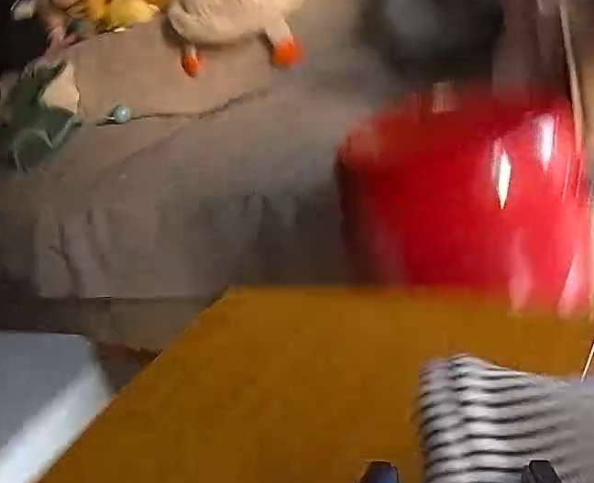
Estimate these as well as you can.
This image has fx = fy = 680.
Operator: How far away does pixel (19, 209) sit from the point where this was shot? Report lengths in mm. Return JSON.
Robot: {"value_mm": 1478}
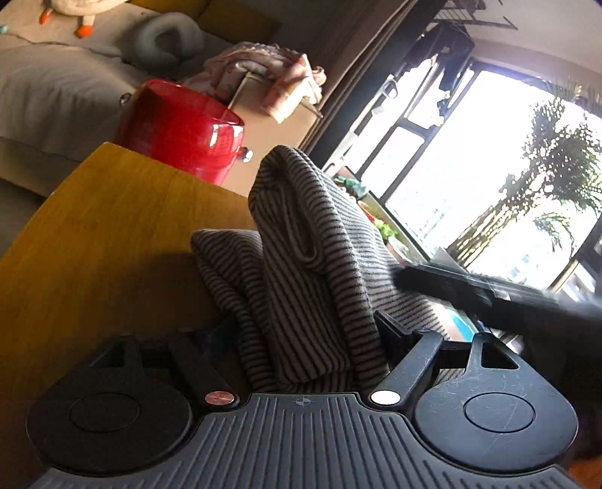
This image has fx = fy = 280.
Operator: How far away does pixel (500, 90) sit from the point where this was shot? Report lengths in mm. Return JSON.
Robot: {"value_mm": 1893}
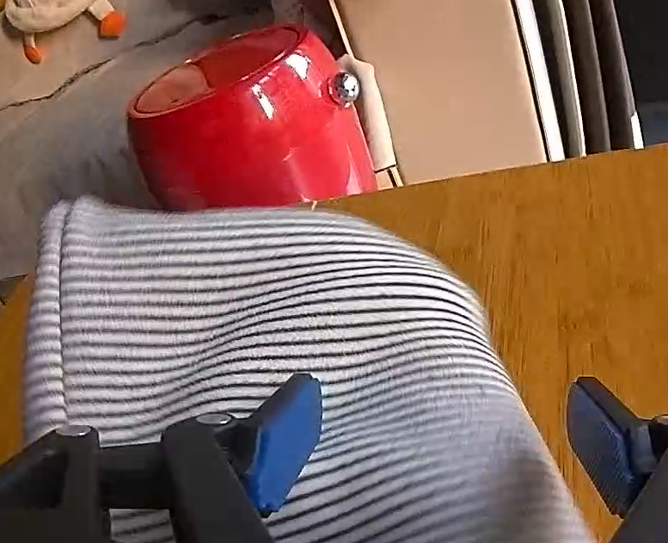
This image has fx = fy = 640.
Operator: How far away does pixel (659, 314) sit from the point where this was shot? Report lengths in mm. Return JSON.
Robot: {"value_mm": 236}
